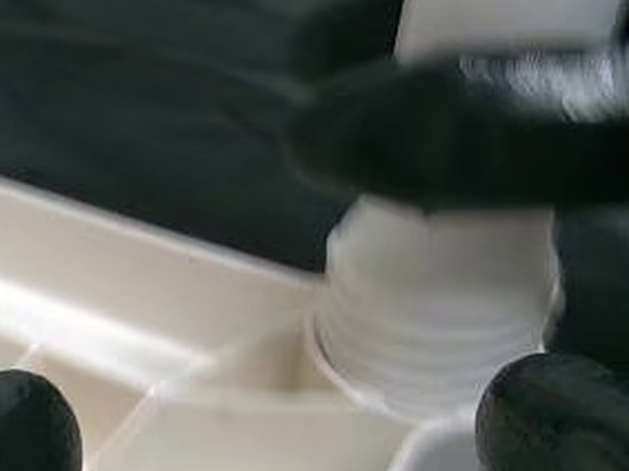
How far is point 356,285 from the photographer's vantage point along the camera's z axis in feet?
0.604

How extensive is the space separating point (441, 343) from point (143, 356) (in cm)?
7.8

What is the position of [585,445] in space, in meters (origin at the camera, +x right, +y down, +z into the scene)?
(0.023, 0.018, 0.079)

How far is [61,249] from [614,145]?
0.454 feet

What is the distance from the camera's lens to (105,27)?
41.6 centimetres

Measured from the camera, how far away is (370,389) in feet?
0.607

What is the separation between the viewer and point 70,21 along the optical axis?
41.8 centimetres

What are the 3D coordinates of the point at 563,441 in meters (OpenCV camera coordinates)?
(0.022, 0.018, 0.082)

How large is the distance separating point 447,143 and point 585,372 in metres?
0.057

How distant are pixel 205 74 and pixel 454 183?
260 millimetres

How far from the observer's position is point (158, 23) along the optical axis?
1.403 ft

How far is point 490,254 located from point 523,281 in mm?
11

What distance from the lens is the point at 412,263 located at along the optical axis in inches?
6.90

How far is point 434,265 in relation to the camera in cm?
17.4

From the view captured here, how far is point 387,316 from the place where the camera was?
7.10 inches

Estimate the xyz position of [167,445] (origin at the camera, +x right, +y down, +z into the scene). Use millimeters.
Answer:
(-30, 42, 179)

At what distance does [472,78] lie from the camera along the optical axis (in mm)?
140

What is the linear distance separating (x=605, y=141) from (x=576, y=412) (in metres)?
0.070
